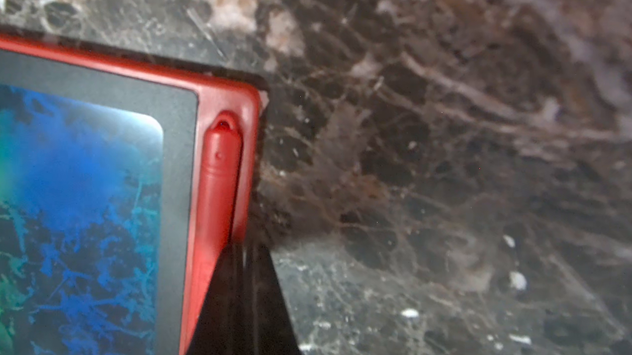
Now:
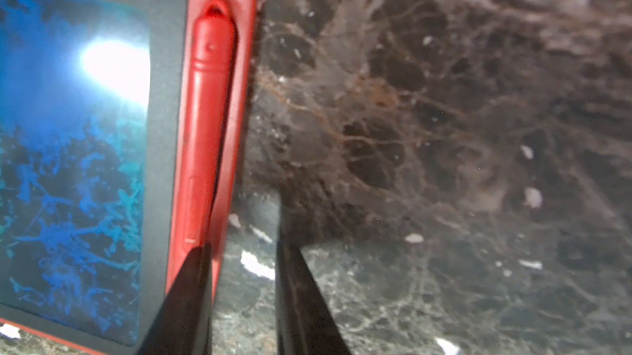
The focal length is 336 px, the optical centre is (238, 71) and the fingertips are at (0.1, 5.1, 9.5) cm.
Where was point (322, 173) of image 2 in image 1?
[322, 254]
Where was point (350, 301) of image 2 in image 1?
out of view
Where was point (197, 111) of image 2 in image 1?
[207, 208]
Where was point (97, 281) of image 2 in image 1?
[113, 346]
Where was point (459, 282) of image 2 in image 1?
[454, 353]
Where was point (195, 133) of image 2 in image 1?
[206, 226]
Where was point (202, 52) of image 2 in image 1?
[211, 159]
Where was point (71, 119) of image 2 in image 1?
[91, 206]
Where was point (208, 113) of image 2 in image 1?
[218, 210]
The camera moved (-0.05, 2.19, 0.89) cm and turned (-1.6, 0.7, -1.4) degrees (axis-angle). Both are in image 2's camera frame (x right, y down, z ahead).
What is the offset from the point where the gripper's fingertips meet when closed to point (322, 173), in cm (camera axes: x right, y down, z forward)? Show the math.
Match in image 1: (322, 254)
Lens distortion: small, but non-square pixels can throw off triangulation
Estimated depth ≈ 8.9 cm
Right of the camera ≈ 2.2 cm
Down from the camera ≈ 2.5 cm
Offset = (right, down, depth) − fingertips = (2.2, 2.5, 8.9) − (0.1, 5.1, 9.5) = (2.1, -2.6, -0.6) cm
Would the fingertips close on that exact spot? no
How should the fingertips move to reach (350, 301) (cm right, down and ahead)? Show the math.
Match in image 1: out of view, so can't triangulate
Estimated depth ≈ 10.2 cm
Right of the camera ≈ 3.4 cm
Down from the camera ≈ 6.5 cm
Offset = (right, down, depth) − fingertips = (3.4, 6.5, 10.2) − (0.1, 5.1, 9.5) = (3.3, 1.4, 0.7) cm
Would the fingertips close on that exact spot? maybe
